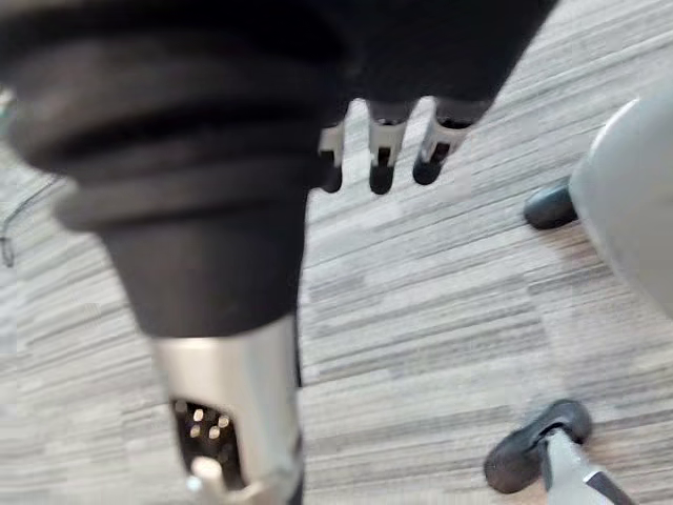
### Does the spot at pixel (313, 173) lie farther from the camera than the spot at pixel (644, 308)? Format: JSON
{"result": false}

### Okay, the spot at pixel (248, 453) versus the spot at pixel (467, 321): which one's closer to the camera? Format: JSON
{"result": "spot at pixel (248, 453)"}

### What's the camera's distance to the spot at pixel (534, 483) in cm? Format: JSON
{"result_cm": 46.9}

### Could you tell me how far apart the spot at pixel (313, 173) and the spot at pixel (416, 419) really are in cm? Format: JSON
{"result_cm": 57.9}

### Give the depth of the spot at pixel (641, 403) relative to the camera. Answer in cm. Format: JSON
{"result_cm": 44.1}

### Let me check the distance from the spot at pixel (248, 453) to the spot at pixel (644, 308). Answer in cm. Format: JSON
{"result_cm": 62.1}

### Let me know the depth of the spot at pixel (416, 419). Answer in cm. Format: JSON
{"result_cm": 53.9}

